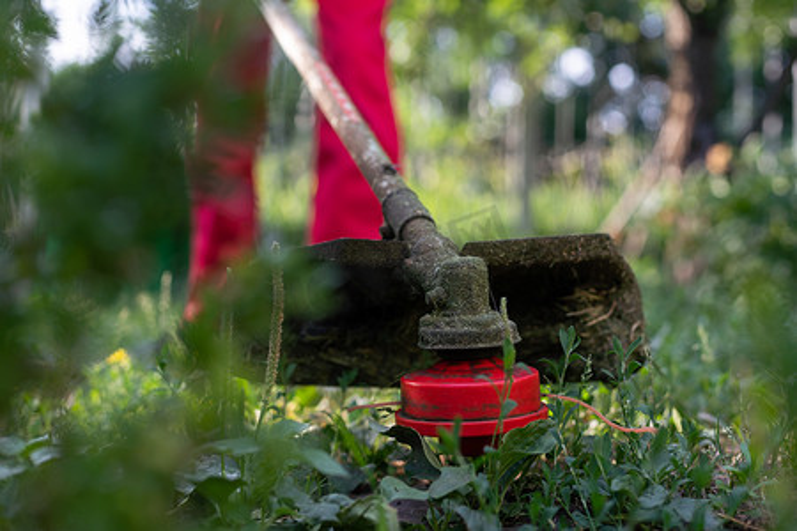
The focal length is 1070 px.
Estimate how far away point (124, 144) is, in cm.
51.3
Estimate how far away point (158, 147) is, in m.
0.526
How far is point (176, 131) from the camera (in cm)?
53.2
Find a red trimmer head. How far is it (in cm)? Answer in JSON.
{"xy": [470, 400], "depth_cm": 81.8}
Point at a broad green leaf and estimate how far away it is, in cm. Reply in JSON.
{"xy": [523, 448], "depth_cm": 80.1}
